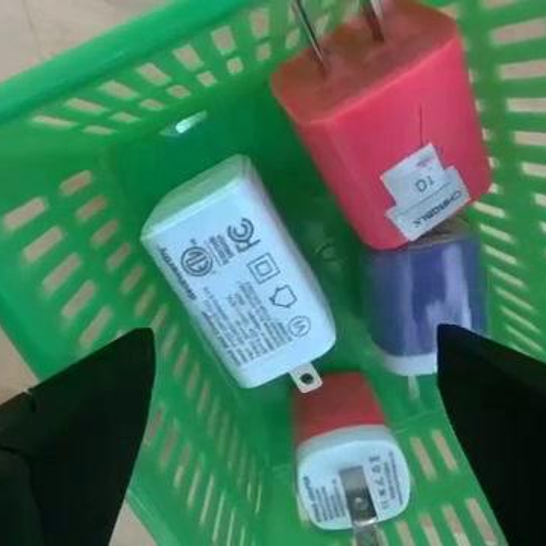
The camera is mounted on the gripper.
Input: Where does the red plug block at (378, 106) lie vertically with respect to the gripper's line of approach, according to the wrist camera (centimetres)? Use a full sentence.
Output: In the end effector frame, the vertical misalignment between the approach axis and the red plug block at (378, 106) is 5 centimeters up.
Input: How far do I need to slide sideways to line up with the red plug block at (378, 106) (centimetres)? Use a full sentence.
Output: To line the gripper up with the red plug block at (378, 106), it needs to move 1 centimeter to the right.
